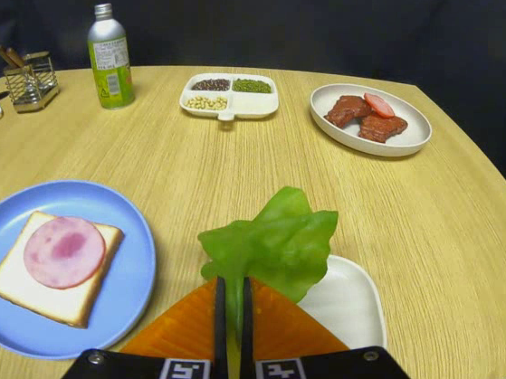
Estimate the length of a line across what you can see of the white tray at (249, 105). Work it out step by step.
Physical span ≈ 16.8 cm
Edges: (179, 97), (278, 97)
Apparent span = 278 − 179 = 99 px
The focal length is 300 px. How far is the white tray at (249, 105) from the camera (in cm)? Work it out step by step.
Depth = focal length × physical span ÷ apparent span = 300 × 16.8 ÷ 99 = 50.9 cm
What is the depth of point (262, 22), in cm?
63.0
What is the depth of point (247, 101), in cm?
47.7
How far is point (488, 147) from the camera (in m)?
0.705
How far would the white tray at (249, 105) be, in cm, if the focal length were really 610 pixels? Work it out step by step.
Depth = focal length × physical span ÷ apparent span = 610 × 16.8 ÷ 99 = 103.5 cm
